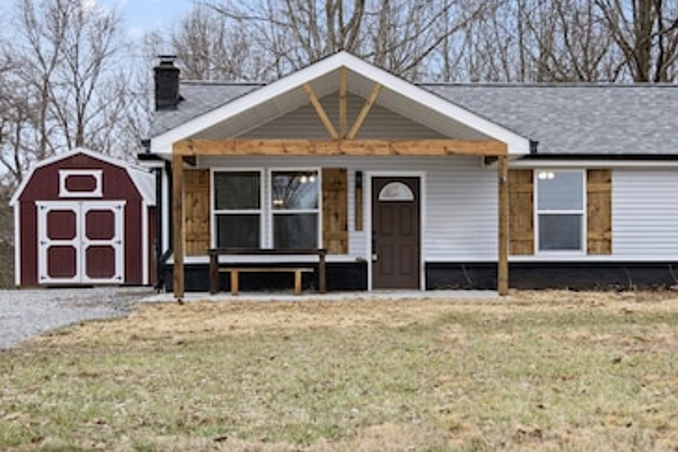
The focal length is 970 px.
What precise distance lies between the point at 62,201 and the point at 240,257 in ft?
21.2

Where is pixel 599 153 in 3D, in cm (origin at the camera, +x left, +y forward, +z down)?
(-469, 1711, -131)

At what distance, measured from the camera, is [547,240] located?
57.6 feet

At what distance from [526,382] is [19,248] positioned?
55.3ft

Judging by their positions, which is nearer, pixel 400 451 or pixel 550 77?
pixel 400 451

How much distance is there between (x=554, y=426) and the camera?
613 cm

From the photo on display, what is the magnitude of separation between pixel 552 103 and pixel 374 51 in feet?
32.4

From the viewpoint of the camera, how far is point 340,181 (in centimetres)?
1753

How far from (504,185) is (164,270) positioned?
639cm

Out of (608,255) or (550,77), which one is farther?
(550,77)

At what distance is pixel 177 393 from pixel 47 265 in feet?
50.7

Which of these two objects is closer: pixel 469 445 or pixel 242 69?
pixel 469 445

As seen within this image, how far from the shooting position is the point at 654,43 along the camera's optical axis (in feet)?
95.7

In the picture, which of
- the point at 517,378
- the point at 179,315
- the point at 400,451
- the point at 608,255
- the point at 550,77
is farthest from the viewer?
the point at 550,77

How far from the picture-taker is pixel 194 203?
17.6 metres

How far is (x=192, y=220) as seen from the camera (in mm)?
17585

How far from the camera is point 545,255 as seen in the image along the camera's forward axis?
17.5 metres

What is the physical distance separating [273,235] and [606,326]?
7426 millimetres

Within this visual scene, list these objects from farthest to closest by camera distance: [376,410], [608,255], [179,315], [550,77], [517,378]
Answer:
[550,77] > [608,255] > [179,315] > [517,378] > [376,410]

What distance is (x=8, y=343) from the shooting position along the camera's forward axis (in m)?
11.3

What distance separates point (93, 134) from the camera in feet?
117

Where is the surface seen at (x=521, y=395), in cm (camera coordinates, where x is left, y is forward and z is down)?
(-138, 725, 129)

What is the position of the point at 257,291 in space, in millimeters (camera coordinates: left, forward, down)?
(1469, 17746, 1180)
